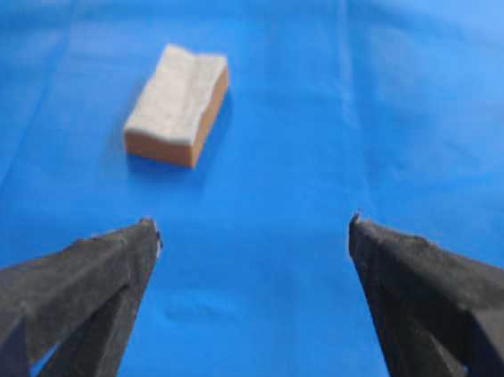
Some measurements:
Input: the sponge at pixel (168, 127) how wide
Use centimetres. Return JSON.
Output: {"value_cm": 6.0}
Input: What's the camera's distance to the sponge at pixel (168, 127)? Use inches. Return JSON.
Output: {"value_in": 16.8}
